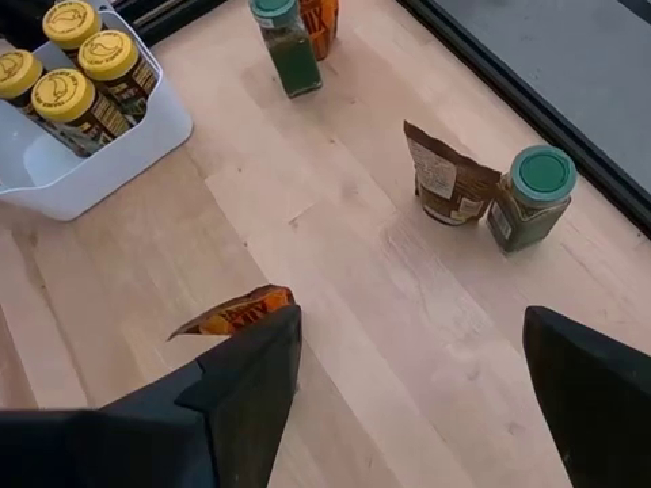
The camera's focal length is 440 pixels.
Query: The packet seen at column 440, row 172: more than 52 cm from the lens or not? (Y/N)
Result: N
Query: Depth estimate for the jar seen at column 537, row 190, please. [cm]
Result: Roughly 29.1 cm from the viewpoint.
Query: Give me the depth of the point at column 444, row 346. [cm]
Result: About 36.8 cm from the camera.
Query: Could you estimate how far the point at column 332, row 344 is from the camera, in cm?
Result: Depth: 38.9 cm.
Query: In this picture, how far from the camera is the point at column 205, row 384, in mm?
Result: Roughly 68 mm from the viewpoint.
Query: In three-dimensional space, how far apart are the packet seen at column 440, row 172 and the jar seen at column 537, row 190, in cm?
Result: Close to 7.8 cm.
